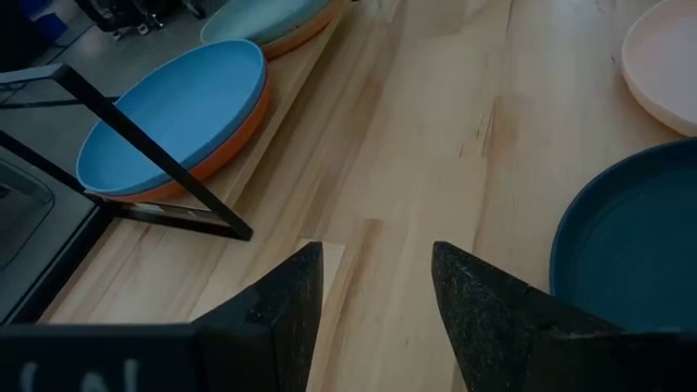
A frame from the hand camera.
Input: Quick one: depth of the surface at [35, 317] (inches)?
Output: 13.0in
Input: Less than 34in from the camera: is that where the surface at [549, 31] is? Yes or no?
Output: Yes
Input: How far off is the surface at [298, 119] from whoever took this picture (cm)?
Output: 37.7cm
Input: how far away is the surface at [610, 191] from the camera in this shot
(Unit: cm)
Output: 21.2cm
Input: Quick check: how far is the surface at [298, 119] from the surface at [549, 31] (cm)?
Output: 26.5cm
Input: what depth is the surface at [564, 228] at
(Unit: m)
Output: 0.205m
